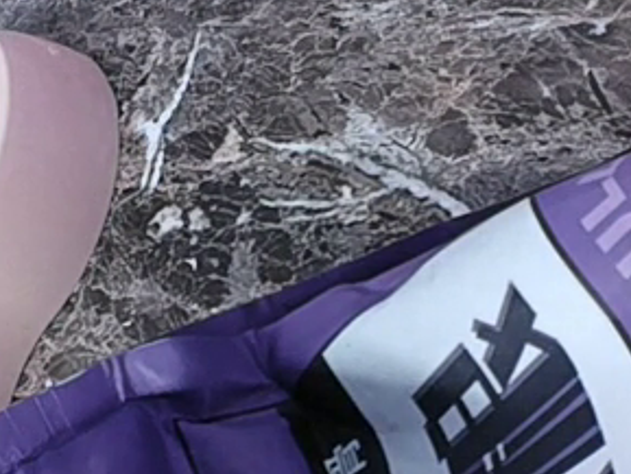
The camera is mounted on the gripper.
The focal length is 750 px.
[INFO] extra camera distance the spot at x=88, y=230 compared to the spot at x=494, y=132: 6.1 centimeters
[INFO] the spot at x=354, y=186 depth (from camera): 24.6 centimeters
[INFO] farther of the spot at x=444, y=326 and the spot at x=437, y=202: the spot at x=437, y=202
